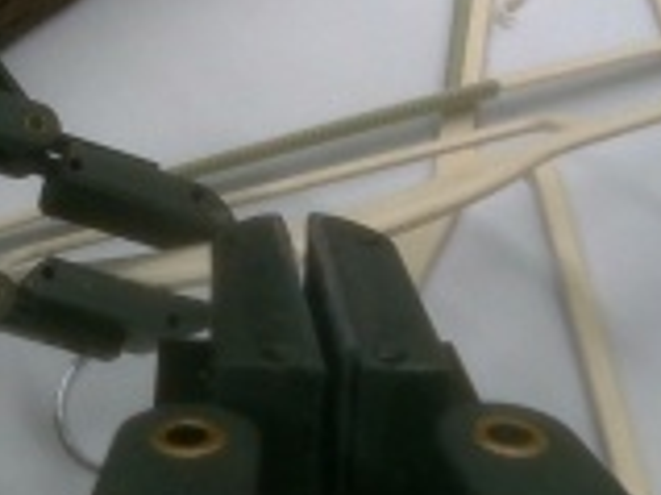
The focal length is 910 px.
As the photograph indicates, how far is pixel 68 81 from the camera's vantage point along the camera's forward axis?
0.340 m

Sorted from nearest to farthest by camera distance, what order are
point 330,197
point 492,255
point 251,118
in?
point 492,255 < point 330,197 < point 251,118

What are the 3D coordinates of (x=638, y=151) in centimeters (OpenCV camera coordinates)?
(9.1, -2.9, 28.5)

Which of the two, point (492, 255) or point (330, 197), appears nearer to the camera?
point (492, 255)

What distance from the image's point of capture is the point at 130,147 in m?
0.315

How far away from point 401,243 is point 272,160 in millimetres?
57

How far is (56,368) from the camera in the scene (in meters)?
0.266

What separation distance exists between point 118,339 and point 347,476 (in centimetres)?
11.5

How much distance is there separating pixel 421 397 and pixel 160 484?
0.024m

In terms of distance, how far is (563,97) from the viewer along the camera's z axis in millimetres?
302

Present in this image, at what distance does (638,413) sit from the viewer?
237 millimetres

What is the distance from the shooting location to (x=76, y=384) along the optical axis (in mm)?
262

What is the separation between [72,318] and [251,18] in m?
0.198

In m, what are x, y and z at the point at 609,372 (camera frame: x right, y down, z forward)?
(0.070, 0.032, 0.243)

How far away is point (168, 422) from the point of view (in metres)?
0.071

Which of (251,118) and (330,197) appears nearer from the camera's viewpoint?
(330,197)

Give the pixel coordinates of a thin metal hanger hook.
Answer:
(64, 413)

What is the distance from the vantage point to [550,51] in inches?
12.36
